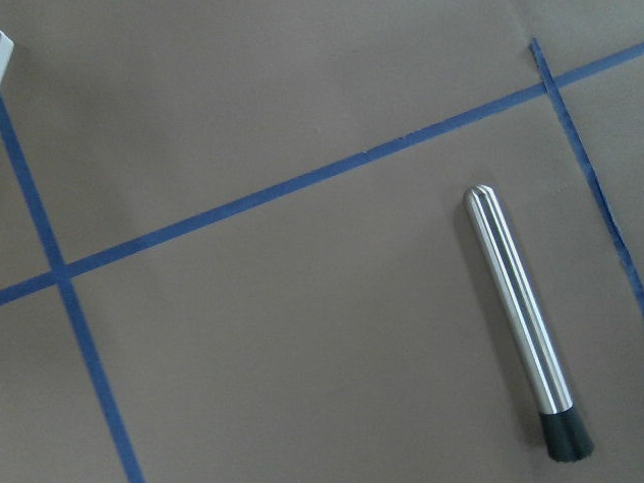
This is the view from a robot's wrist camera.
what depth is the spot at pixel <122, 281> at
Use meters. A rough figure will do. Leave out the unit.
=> 0.33
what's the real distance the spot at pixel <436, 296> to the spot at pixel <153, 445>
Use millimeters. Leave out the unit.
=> 230
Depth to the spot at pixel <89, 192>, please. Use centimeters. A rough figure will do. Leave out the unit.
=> 34
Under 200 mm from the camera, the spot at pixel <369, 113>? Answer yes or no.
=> no
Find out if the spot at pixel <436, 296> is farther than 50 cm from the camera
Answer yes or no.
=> no
